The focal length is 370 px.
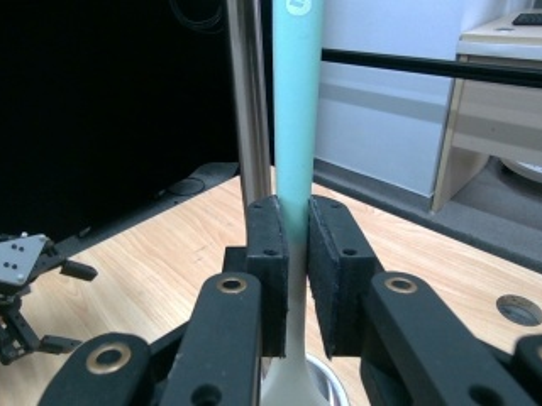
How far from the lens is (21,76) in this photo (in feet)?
3.75

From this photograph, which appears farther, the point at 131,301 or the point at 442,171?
the point at 442,171

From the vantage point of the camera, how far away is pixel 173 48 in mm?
1484

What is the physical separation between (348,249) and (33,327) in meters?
0.55

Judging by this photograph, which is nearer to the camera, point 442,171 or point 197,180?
point 442,171

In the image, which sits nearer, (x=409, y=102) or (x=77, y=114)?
(x=77, y=114)

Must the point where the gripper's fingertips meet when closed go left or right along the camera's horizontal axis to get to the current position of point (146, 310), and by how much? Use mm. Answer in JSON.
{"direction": "left", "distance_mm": 175}

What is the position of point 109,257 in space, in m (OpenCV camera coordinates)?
(-0.265, 0.090, 0.595)

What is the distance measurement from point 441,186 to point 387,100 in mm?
441

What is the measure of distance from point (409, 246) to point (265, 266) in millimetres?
548

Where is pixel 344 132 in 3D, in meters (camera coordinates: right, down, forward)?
(0.364, -0.348, 1.832)

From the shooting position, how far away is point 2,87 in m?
1.12

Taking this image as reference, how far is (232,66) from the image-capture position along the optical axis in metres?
0.18

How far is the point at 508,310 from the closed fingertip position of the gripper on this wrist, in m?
0.47

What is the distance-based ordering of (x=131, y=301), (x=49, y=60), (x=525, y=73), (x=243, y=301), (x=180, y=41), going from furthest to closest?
(x=180, y=41) > (x=49, y=60) > (x=525, y=73) > (x=131, y=301) > (x=243, y=301)

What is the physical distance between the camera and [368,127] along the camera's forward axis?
172.4 centimetres

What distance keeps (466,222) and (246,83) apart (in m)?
1.64

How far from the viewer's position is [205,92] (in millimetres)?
1677

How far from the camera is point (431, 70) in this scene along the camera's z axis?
1.11 m

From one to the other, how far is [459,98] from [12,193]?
166.3cm

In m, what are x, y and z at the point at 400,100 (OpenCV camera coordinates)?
(0.543, -0.430, 1.554)

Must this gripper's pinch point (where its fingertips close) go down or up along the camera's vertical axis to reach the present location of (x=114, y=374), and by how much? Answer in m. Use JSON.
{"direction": "down", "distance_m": 0.018}

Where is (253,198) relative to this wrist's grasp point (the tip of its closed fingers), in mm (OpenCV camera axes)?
(-17, -9, 112)

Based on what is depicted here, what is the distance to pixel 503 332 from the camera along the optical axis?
43.2 cm

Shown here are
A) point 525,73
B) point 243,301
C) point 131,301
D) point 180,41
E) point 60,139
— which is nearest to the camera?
point 243,301

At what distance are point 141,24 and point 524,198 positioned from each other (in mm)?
1791

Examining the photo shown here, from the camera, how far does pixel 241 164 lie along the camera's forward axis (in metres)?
0.22
